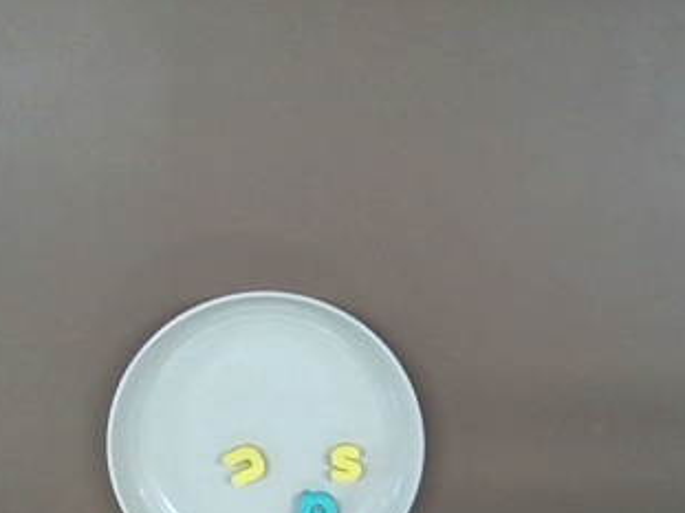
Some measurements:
How far is the beige plate @ (192, 397) to the surface at (430, 153)?
21.4 centimeters

Compute the norm of the vector from the surface at (188, 408) to the surface at (267, 247).
11.5 centimeters

Camera-to-beige plate @ (192, 397) range?
53.6 centimeters

Give me the direct distance from the surface at (199, 377) to the surface at (192, 478).
6.7 centimeters

From the camera, how far is the surface at (192, 478)?
53.9 centimeters

Give me the range from the camera to the surface at (430, 153).
53.7 centimeters

